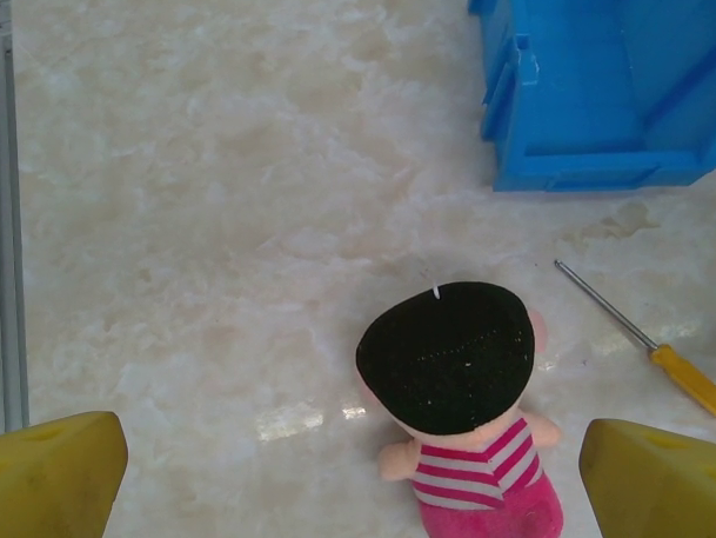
camera to the screwdriver @ (x=674, y=367) distance pls
Report lengths in cm.
Answer: 34.1
Could you estimate how far the spot at pixel (x=553, y=241) is from the camera? Report lengths in cm.
Answer: 38.3
How far off is the spot at pixel (x=429, y=107) from whoever took this picture? Report lengths in cm.
Answer: 42.1
At what distance from the camera does the spot at pixel (x=233, y=274) appear? Report lengths in cm.
Answer: 38.8
how far apart the spot at pixel (x=553, y=241) and the blue bin @ (x=603, y=91)
Report lengths in cm.
Answer: 15.1
